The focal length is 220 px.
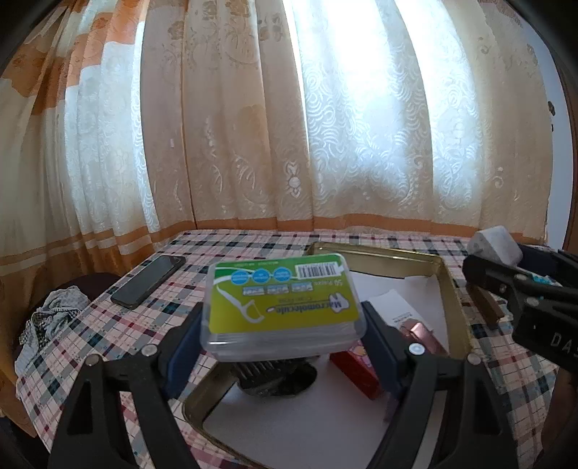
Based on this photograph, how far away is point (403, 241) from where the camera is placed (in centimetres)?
41.6

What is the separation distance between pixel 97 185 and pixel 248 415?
0.80 m

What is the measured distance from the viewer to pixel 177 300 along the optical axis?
0.971ft

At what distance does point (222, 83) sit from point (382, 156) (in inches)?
15.02

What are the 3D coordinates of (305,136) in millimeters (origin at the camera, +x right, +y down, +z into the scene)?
(45, -217, 395)

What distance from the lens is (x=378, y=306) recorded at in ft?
0.70

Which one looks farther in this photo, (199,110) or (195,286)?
(199,110)

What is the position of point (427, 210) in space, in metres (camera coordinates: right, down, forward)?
(0.325, -0.081, 0.413)

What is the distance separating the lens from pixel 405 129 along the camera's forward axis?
0.34 m

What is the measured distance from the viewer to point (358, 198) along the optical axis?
18.33 inches

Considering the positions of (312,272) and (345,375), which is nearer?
(312,272)

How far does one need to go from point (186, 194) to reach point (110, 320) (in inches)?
14.72

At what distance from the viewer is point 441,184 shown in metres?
0.38

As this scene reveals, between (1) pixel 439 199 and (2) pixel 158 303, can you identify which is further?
(1) pixel 439 199

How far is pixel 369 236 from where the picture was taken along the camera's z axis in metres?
0.45

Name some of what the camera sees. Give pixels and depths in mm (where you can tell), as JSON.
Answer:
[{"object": "gold tray", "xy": [448, 289], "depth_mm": 208}, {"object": "green label", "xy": [280, 307], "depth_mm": 99}, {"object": "black phone", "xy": [148, 280], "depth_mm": 335}, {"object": "red box", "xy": [356, 368], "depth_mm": 152}, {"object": "brown bar", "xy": [486, 307]}, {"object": "crumpled cloth", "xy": [54, 318]}]

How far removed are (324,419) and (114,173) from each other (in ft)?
2.41

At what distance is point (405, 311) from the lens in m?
0.20
